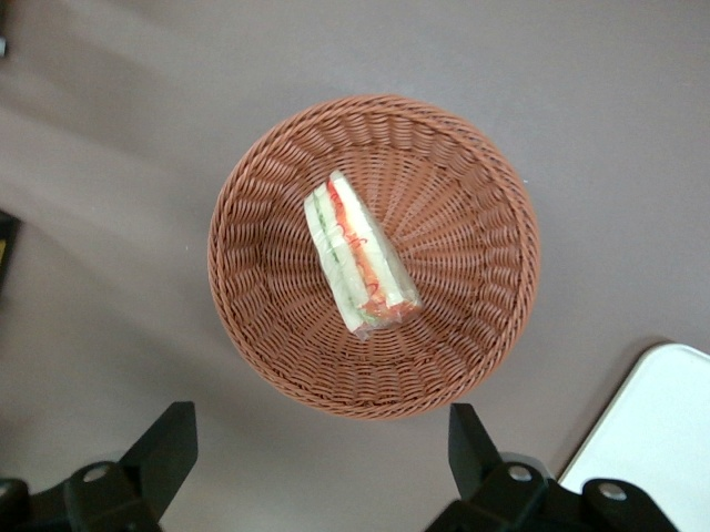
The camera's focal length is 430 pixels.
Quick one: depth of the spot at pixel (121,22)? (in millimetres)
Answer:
401 millimetres
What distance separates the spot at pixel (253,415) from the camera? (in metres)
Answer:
0.481 metres
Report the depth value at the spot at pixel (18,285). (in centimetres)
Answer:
46.5 centimetres
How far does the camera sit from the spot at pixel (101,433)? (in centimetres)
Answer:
49.9 centimetres
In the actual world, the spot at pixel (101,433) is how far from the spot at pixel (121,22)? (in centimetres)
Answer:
44.2 centimetres
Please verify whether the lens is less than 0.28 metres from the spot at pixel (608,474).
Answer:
no
